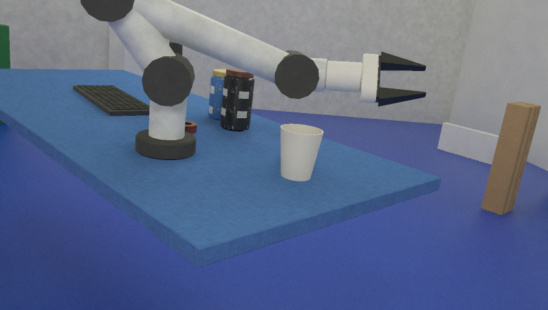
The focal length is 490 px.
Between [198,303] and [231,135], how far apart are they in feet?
2.12

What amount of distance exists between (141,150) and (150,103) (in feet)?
0.32

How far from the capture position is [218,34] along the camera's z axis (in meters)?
0.97

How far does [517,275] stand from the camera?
2017 millimetres

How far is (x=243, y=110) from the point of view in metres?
1.24

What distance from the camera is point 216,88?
52.38 inches

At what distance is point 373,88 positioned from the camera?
1.01 m

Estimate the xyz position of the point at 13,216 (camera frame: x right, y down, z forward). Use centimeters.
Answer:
(-105.8, 25.1, 199.5)

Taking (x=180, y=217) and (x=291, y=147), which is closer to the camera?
(x=180, y=217)

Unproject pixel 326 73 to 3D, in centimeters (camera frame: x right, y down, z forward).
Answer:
(11.0, -17.1, 103.3)

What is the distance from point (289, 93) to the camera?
1034mm

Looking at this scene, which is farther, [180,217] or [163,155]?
[163,155]

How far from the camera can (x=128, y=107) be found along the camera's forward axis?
51.33 inches

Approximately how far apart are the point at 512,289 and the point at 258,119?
4.093 feet

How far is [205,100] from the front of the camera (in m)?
1.62

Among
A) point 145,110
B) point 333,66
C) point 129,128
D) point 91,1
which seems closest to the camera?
point 91,1

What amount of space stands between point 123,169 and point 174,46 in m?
0.33
